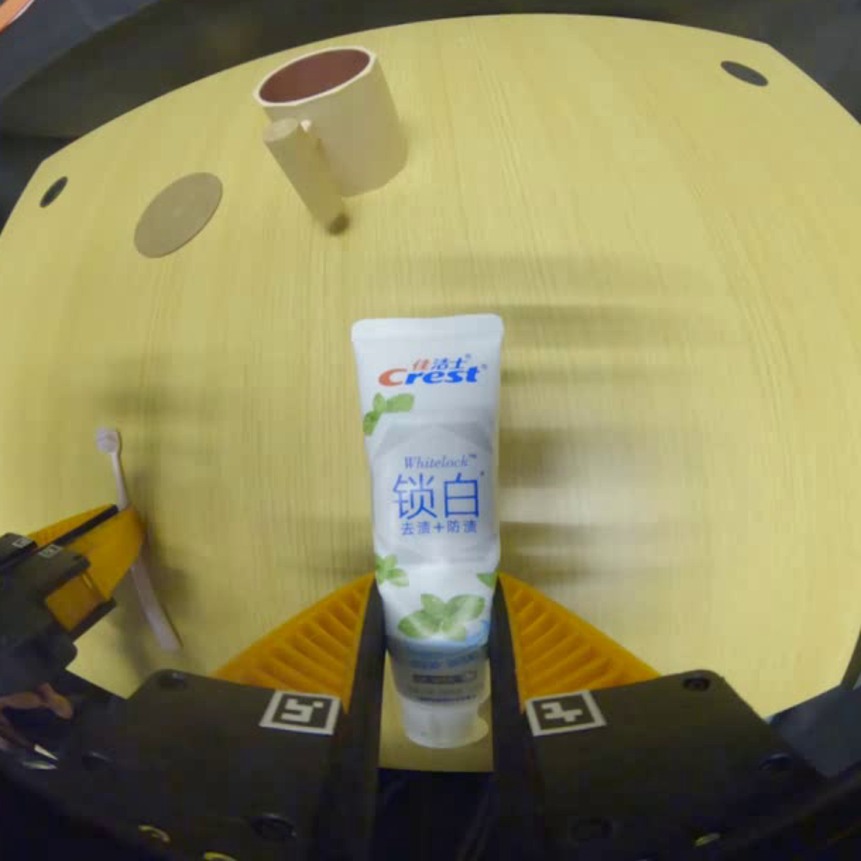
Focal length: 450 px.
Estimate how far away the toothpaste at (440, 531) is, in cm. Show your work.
True size ≈ 3.6 cm
Edges: (372, 534), (498, 529)
Size in pixels = √((498 - 372)² + (534 - 529)²) = 126 px
Distance from the camera = focal length × true size / size in pixels = 450 × 3.6 / 126 = 12.9 cm
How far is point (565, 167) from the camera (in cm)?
27.6
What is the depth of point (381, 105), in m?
0.236
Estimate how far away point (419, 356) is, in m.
0.132
